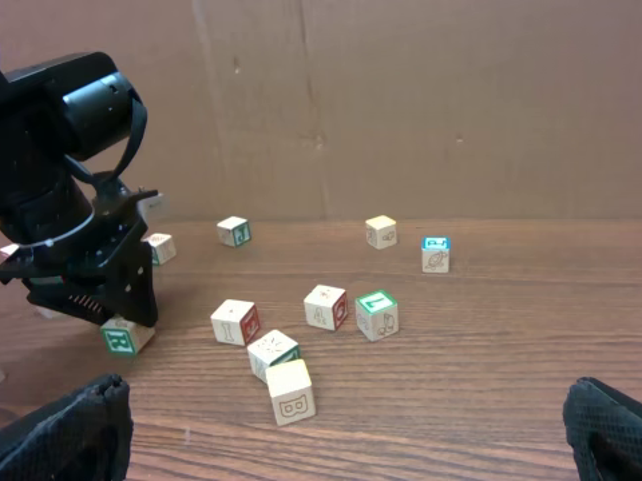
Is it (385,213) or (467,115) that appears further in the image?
(385,213)

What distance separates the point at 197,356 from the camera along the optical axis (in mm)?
404

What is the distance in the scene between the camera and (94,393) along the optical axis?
0.086 metres

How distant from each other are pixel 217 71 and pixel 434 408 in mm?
504

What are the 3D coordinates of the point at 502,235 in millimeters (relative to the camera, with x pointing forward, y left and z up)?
(539, -233, 6)

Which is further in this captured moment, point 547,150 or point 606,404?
point 547,150

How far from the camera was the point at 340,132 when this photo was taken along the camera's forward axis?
590mm

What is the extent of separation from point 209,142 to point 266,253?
0.649 ft

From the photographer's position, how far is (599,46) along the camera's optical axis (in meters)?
0.469

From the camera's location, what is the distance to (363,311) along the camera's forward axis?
39.0cm

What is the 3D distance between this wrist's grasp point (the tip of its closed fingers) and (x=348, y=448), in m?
0.226

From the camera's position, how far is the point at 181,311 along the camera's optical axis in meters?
0.473

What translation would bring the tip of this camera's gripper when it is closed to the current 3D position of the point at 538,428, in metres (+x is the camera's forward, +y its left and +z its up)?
(0.189, -0.140, -0.094)

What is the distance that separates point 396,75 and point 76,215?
1.284ft

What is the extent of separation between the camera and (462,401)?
0.314 m

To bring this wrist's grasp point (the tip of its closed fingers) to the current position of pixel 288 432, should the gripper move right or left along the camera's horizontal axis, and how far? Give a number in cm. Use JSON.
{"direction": "left", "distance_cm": 3.1}

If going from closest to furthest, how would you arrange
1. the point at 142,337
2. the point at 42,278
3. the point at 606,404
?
1. the point at 606,404
2. the point at 42,278
3. the point at 142,337

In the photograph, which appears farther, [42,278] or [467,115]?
[467,115]

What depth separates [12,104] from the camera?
29.7 cm

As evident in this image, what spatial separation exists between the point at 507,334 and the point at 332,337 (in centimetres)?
15.7

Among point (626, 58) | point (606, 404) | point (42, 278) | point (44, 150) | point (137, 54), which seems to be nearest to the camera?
point (606, 404)

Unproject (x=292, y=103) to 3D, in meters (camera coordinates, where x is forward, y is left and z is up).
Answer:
(0.590, 0.037, 0.185)

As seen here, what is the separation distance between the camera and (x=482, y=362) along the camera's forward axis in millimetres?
346

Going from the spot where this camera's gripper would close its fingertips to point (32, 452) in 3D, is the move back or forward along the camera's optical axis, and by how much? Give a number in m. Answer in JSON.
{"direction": "back", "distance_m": 0.024}

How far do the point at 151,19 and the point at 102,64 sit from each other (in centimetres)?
30.9

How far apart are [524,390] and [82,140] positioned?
37.3 cm

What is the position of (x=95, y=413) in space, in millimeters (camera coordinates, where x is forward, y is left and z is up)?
(85, 42, -33)
